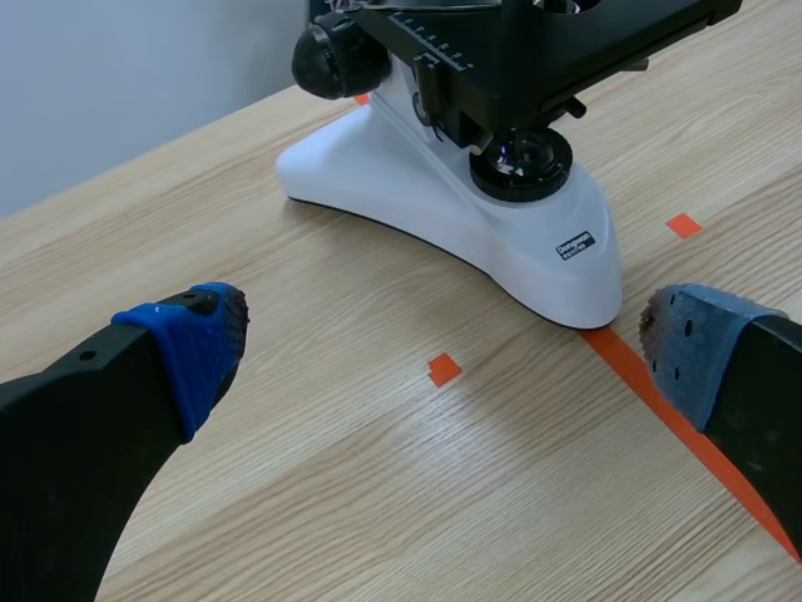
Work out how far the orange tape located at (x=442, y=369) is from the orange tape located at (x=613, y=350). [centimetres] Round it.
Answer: 11 cm
